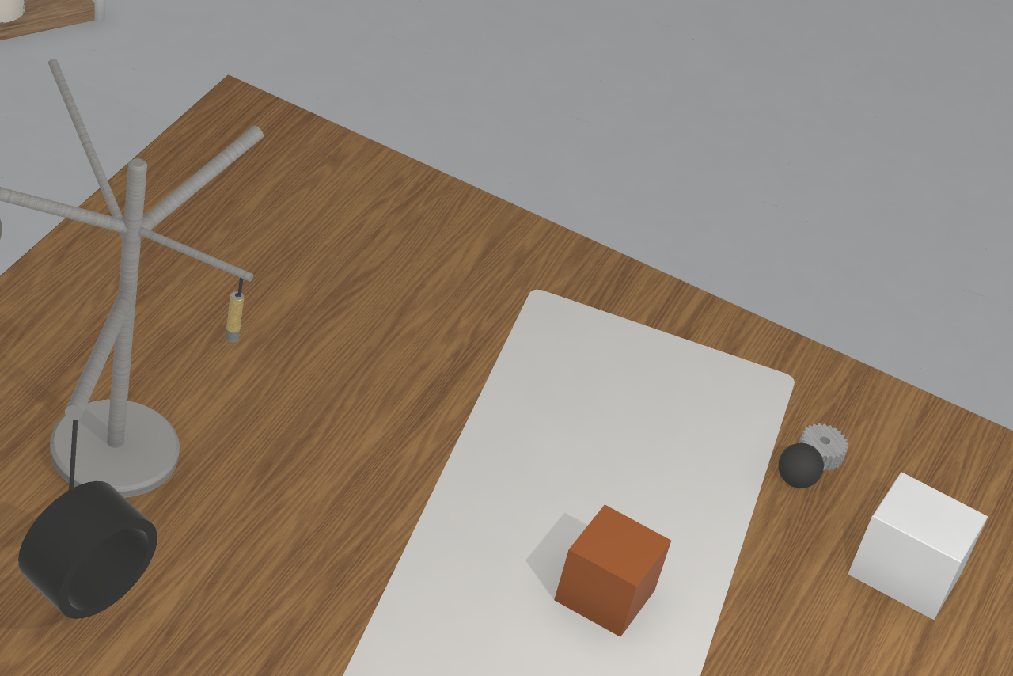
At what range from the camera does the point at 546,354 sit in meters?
2.038

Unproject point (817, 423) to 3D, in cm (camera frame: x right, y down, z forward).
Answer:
(28.4, 7.8, 203.4)

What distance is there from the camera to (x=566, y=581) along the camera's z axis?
1801 mm

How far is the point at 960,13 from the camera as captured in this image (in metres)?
4.081

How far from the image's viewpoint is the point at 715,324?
83.11 inches

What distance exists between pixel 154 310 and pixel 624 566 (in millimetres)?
505

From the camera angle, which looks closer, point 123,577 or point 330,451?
point 123,577

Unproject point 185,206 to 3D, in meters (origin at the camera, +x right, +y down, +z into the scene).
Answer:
(-0.303, -0.124, 2.102)

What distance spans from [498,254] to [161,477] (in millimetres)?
453

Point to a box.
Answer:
(917,544)

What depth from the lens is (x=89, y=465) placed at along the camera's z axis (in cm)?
182.2

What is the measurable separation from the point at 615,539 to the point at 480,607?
0.122 metres

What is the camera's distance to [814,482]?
195.1 cm

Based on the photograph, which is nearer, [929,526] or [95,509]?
[95,509]

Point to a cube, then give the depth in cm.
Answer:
[612, 570], 177.1 cm

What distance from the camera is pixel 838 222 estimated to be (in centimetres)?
355.3

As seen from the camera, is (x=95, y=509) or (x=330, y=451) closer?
(x=95, y=509)

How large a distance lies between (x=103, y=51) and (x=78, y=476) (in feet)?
6.072

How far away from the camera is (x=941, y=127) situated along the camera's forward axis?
3801 millimetres
